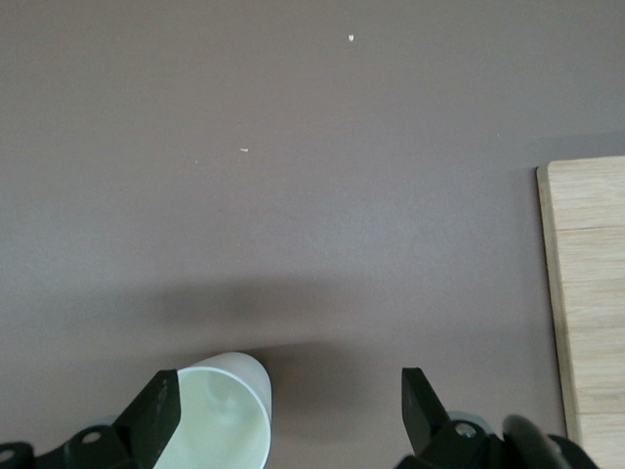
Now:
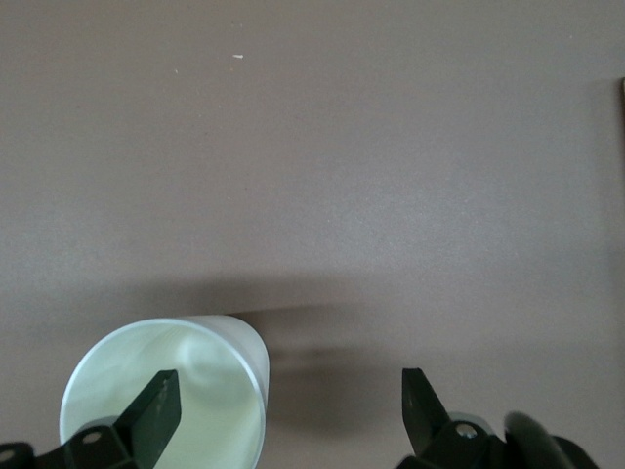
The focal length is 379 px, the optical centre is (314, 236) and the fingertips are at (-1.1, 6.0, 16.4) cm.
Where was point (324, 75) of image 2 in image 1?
[311, 163]
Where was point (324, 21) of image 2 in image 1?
[311, 121]
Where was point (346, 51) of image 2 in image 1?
[327, 144]
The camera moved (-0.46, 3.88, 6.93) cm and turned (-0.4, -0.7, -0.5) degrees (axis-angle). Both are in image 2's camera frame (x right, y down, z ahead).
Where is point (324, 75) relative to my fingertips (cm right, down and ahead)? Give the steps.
Match in image 1: (311, 163)
Lens distortion: small
Corrected for the turn = (311, 163) rotated by (0.4, 0.7, 0.5) degrees = (316, 160)
Disparity in y = 160 - 75 = 85 px
Pixels from centre = 160 - 236 = -76 px
Depth = (focal length * move down - pixels from centre * move ahead) / disparity = (379 * 3.88 - (-76) * 6.93) / 85 = (1470.52 - (-526.68)) / 85 = 1997.2 / 85 = 23.5 cm
Right of the camera = (x - centre x) * depth / focal length = (324 - 314) * 23.5 / 379 = 0.6 cm
Down from the camera = (y - centre y) * depth / focal length = (75 - 236) * 23.5 / 379 = -10.0 cm
Offset = (right, down, depth) - fingertips = (0.6, -10.0, 23.5) - (-1.1, 6.0, 16.4) = (1.7, -16.0, 7.1) cm
Between the fingers? no
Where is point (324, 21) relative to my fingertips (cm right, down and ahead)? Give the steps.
Match in image 1: (311, 121)
Lens distortion: small
Corrected for the turn = (311, 121) rotated by (0.4, 0.7, 0.5) degrees = (317, 118)
Disparity in y = 118 - 21 = 97 px
Pixels from centre = 118 - 236 = -118 px
Depth = (focal length * move down - pixels from centre * move ahead) / disparity = (379 * 3.88 - (-118) * 6.93) / 97 = (1470.52 - (-817.74)) / 97 = 2288.26 / 97 = 23.6 cm
Right of the camera = (x - centre x) * depth / focal length = (324 - 314) * 23.6 / 379 = 0.6 cm
Down from the camera = (y - centre y) * depth / focal length = (21 - 236) * 23.6 / 379 = -13.4 cm
Offset = (right, down, depth) - fingertips = (0.6, -13.4, 23.6) - (-1.1, 6.0, 16.4) = (1.7, -19.4, 7.2) cm
Between the fingers? no
